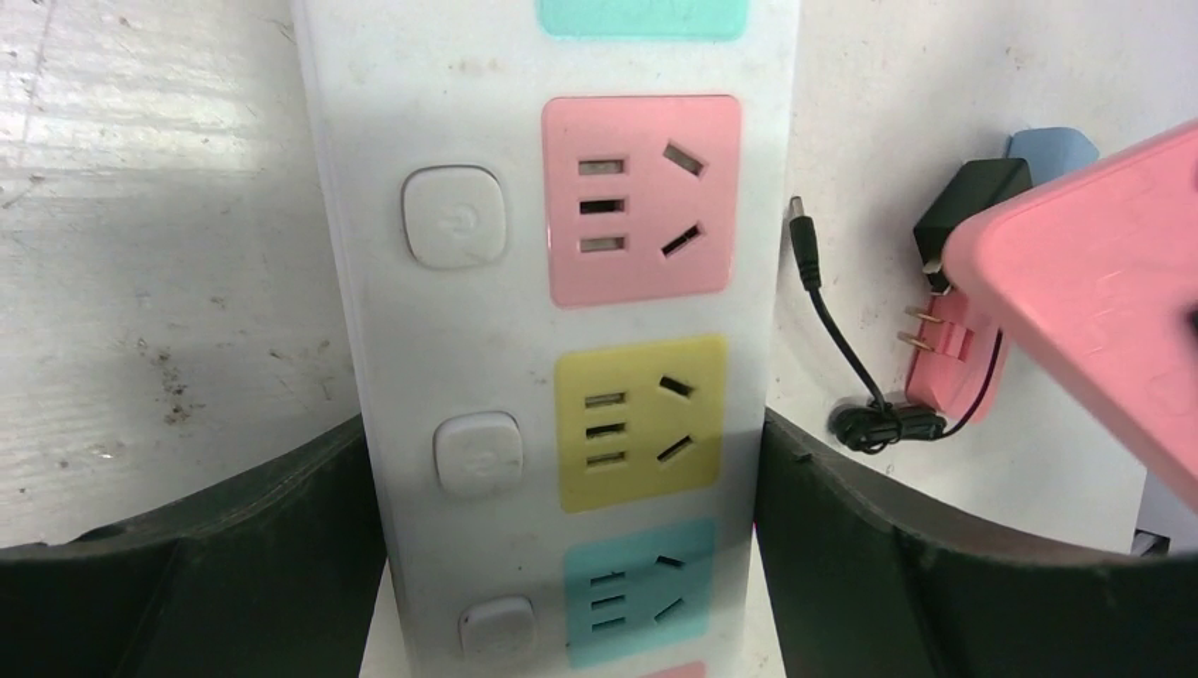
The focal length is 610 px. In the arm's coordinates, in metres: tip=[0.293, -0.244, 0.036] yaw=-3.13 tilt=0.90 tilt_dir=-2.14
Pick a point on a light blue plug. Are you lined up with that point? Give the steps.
Light blue plug: at (1058, 151)
Going straight down, the gripper lands at: (574, 416)
Gap right in the image ≈ 0.263 m
Gap up in the image ≈ 0.084 m
Image right, in the arm's axes = (cos(yaw), sin(yaw)) = (cos(-3.13), sin(-3.13)) = (-1.000, -0.012)
Image up, in the arm's axes = (-sin(yaw), cos(yaw)) = (0.012, -1.000)
Move = gap right × image right + gap up × image up = 0.263 × (-1.000, -0.012) + 0.084 × (0.012, -1.000) = (-0.262, -0.087) m
Goal = tip + move = (0.293, -0.244) + (-0.262, -0.087) = (0.031, -0.331) m
Length of the move = √((-0.262)² + (-0.087)²) = 0.276 m
Lined up (within 0.02 m)? 0.276 ≥ 0.02, so no
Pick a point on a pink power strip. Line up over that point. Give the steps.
Pink power strip: at (1071, 260)
Going straight down, the gripper lands at: (574, 416)
Gap right in the image ≈ 0.144 m
Gap up in the image ≈ 0.037 m
Image right, in the arm's axes = (cos(yaw), sin(yaw)) = (cos(-3.13), sin(-3.13)) = (-1.000, -0.012)
Image up, in the arm's axes = (-sin(yaw), cos(yaw)) = (0.012, -1.000)
Move = gap right × image right + gap up × image up = 0.144 × (-1.000, -0.012) + 0.037 × (0.012, -1.000) = (-0.144, -0.039) m
Goal = tip + move = (0.293, -0.244) + (-0.144, -0.039) = (0.149, -0.283) m
Length of the move = √((-0.144)² + (-0.039)²) = 0.149 m
Lined up before the move (within 0.02 m)? 0.149 ≥ 0.02, so no
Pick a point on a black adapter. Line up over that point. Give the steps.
Black adapter: at (988, 182)
Going straight down, the gripper lands at: (574, 416)
Gap right in the image ≈ 0.210 m
Gap up in the image ≈ 0.068 m
Image right, in the arm's axes = (cos(yaw), sin(yaw)) = (cos(-3.13), sin(-3.13)) = (-1.000, -0.012)
Image up, in the arm's axes = (-sin(yaw), cos(yaw)) = (0.012, -1.000)
Move = gap right × image right + gap up × image up = 0.210 × (-1.000, -0.012) + 0.068 × (0.012, -1.000) = (-0.209, -0.071) m
Goal = tip + move = (0.293, -0.244) + (-0.209, -0.071) = (0.084, -0.315) m
Length of the move = √((-0.209)² + (-0.071)²) = 0.221 m
Lined up before the move (within 0.02 m)? 0.221 ≥ 0.02, so no
